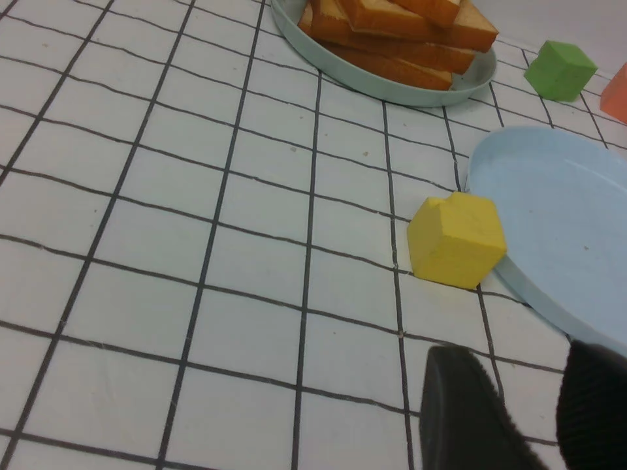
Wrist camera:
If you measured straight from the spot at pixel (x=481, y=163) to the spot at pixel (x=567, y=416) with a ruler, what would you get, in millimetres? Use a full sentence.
Between the spot at pixel (x=481, y=163) and the spot at pixel (x=567, y=416), the distance is 290 millimetres.

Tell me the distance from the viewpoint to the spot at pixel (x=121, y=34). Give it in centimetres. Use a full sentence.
The distance between the lens and the spot at pixel (x=121, y=34) is 36.3 centimetres.

